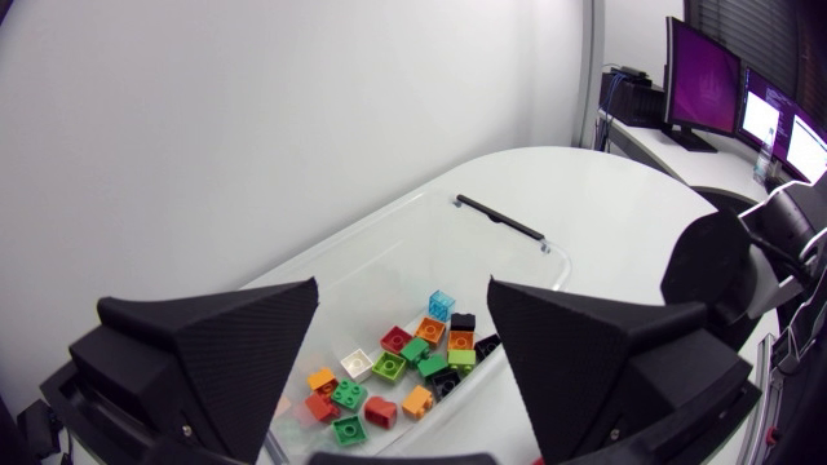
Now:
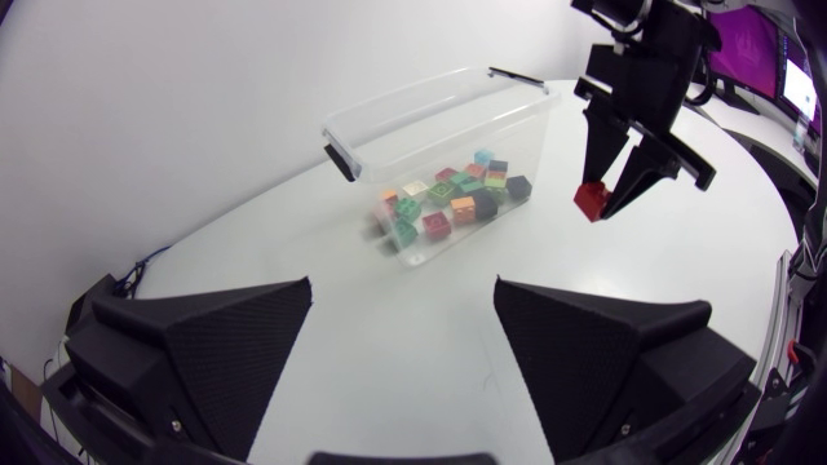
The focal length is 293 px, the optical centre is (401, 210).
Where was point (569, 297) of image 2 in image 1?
on the gripper
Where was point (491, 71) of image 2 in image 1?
[459, 201]
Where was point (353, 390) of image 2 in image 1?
out of view
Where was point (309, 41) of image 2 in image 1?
[203, 136]
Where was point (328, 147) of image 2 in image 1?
hidden
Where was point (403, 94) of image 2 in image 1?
[330, 256]
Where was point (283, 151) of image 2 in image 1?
[187, 279]
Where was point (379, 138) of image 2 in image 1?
hidden
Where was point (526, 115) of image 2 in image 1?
hidden
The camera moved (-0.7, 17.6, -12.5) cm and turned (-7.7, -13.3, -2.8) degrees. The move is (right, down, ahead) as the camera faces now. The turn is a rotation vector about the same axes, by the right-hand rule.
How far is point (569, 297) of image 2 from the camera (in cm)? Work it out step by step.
Same point in image 1: it moves with the camera, so can't triangulate
Depth ~ 6.7 cm
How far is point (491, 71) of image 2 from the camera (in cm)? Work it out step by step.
Same point in image 1: (459, 201)
Lens distortion: too large to triangulate
Depth ~ 41.0 cm
